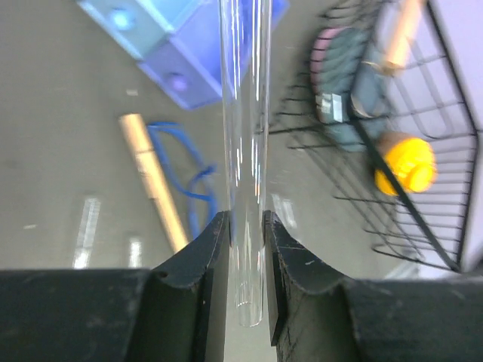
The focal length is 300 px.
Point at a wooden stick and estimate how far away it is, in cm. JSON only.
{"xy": [133, 124], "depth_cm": 29.6}
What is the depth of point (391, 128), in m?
0.66
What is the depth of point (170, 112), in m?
0.34
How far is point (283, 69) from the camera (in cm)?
46.4
